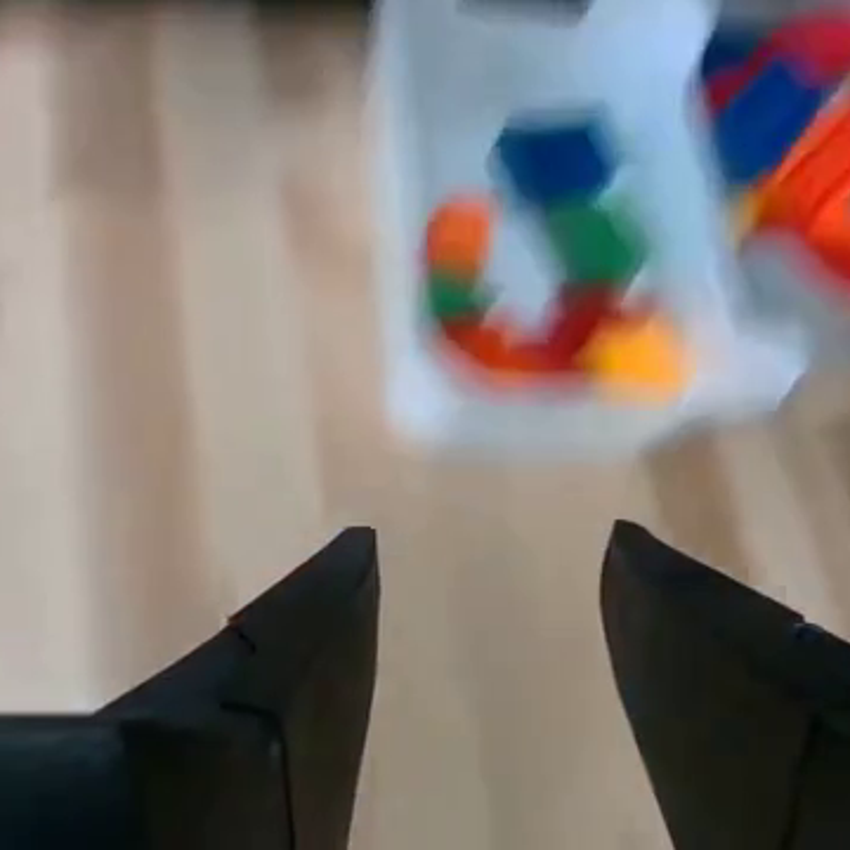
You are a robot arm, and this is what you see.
[request] To move the blue block near (553, 154) farther from the middle of the picture, which way would it have to go, right or left?
[reply] Right
[request] Is the horizontal gap from the yellow rounded plastic block near (636, 362) to the right edge bigger than half the image width?
[reply] No
